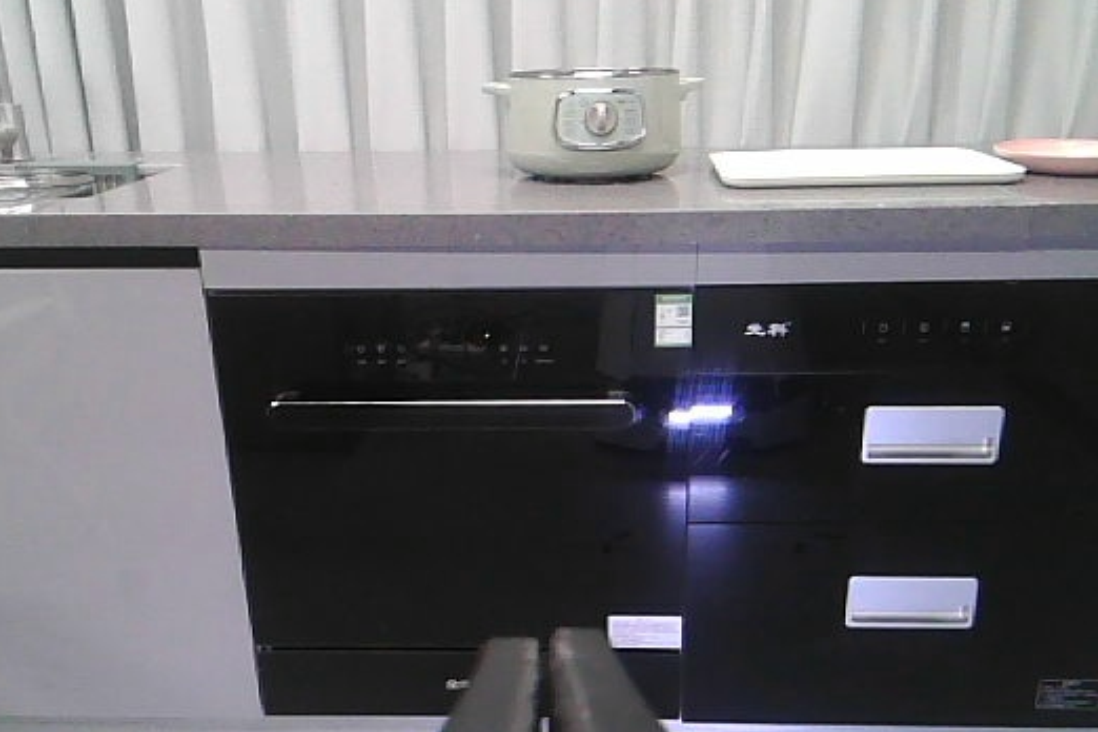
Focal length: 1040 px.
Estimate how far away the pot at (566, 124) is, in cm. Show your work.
Physical size ≈ 23.4 cm
Edge pixels: (505, 124), (680, 124)
Size in pixels = 680 − 505 = 175 px
Depth = focal length × physical size / size in pixels = 1040 × 23.4 / 175 = 139.1 cm
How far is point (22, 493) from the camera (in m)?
1.350
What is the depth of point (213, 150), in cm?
183.4
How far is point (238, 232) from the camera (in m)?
1.220
